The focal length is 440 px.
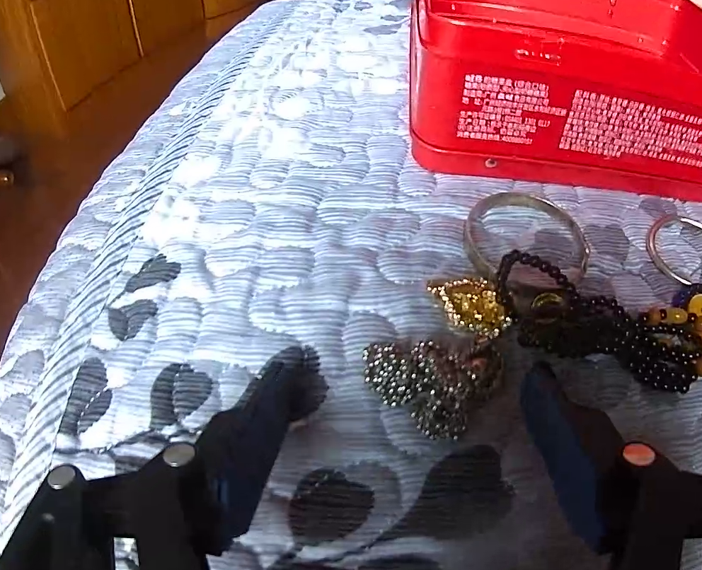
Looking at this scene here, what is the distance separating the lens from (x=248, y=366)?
0.424ft

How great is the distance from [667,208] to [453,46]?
13.0cm

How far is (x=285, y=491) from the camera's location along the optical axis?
0.348 ft

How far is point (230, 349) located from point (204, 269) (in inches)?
1.44

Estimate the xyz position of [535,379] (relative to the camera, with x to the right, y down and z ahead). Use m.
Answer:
(0.047, 0.025, 0.104)

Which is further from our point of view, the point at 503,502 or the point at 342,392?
the point at 342,392

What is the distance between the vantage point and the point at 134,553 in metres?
0.092

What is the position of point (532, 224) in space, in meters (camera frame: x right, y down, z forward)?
(0.072, -0.024, 0.161)

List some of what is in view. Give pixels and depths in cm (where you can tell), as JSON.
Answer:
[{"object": "grey leaf-patterned bedspread", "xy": [240, 196], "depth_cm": 17.8}, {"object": "open red tin box", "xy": [586, 105], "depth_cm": 14.2}, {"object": "silver bangle", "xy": [526, 232]}, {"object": "thin hoop", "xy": [685, 246]}]

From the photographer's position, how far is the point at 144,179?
188mm

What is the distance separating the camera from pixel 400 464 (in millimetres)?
109

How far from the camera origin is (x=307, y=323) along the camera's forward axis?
13.8 cm

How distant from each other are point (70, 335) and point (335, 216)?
4.46 inches

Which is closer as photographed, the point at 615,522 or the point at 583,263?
the point at 615,522

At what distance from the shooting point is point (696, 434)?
10.2 cm

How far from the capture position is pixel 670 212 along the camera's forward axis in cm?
16.5

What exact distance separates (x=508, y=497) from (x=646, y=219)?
0.458ft

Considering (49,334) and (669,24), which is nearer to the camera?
(49,334)
